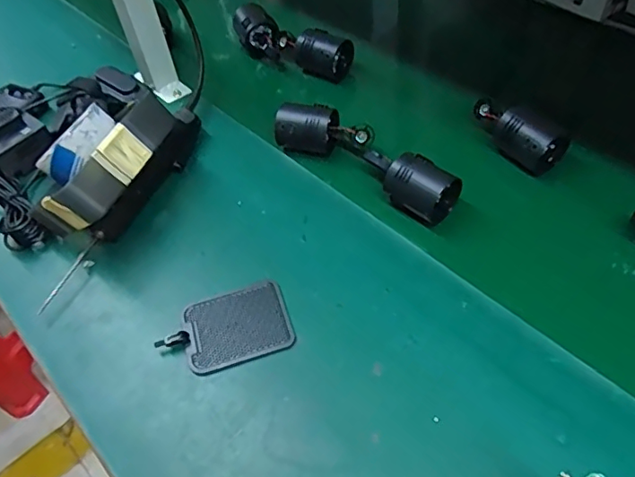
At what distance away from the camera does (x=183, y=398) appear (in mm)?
476

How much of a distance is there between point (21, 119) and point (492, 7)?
32.03 inches

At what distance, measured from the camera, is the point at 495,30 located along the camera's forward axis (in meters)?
1.018

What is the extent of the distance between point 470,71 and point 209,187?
26.72 inches

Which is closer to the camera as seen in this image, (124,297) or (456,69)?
(124,297)

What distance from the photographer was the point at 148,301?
54.8 centimetres

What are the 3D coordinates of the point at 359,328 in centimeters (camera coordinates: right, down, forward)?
(3.9, 8.4, 50.6)

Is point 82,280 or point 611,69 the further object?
point 611,69

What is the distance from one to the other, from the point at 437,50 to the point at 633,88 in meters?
0.376

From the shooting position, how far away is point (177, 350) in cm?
51.2

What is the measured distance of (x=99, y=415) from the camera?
0.474 metres

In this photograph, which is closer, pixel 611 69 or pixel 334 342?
pixel 334 342

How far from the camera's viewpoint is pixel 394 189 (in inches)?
23.10

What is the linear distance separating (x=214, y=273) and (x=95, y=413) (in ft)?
0.559

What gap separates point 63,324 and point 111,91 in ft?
1.207

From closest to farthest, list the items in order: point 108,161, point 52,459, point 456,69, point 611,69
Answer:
point 108,161
point 611,69
point 456,69
point 52,459

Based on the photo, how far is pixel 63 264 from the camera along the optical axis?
57.0 cm

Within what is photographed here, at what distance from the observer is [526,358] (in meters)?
0.479

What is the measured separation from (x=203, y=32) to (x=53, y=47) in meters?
0.990

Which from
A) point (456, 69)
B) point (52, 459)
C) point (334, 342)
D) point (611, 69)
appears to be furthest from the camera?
point (52, 459)

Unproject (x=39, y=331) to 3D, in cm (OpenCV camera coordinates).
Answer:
(-27.0, 9.0, 52.8)

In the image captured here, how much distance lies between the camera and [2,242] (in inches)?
24.24

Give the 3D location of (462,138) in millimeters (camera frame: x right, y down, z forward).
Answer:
(299, -206, 1122)
